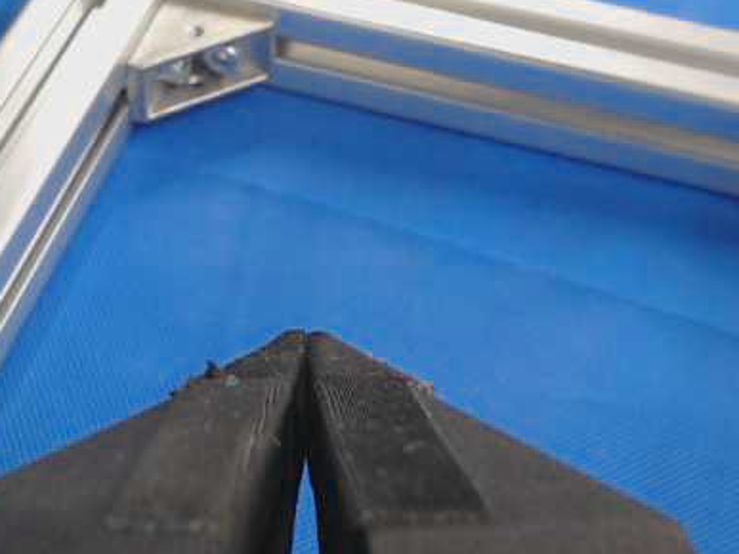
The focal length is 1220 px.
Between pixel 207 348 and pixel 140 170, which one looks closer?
pixel 207 348

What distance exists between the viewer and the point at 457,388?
0.27m

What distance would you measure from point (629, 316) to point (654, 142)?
0.162 ft

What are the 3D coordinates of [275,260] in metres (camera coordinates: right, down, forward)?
(-0.022, -0.004, 0.287)

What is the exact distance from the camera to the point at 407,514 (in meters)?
0.08

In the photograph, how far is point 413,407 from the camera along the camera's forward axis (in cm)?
11.0

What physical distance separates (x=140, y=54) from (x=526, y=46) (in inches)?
3.74

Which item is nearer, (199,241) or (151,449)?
(151,449)

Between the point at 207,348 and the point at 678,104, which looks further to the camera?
the point at 678,104

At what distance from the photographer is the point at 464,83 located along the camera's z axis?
316 millimetres

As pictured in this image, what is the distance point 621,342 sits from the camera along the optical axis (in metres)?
0.28

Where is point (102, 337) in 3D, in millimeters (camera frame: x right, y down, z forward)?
(-59, 13, 267)

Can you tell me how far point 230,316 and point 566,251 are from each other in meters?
0.08

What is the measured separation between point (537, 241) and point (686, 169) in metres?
0.04

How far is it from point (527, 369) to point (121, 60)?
0.12 m

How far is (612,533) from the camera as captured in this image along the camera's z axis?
0.07 m

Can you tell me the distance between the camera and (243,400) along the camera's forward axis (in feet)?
0.38

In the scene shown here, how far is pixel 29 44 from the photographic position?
0.956 ft

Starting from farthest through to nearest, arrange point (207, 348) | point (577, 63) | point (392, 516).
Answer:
1. point (577, 63)
2. point (207, 348)
3. point (392, 516)

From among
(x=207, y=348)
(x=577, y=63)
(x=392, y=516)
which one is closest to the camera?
(x=392, y=516)

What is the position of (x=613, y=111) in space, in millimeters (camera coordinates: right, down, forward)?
(61, -42, 313)

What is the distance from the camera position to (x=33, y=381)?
0.844 ft

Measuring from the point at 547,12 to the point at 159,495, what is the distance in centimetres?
25.1
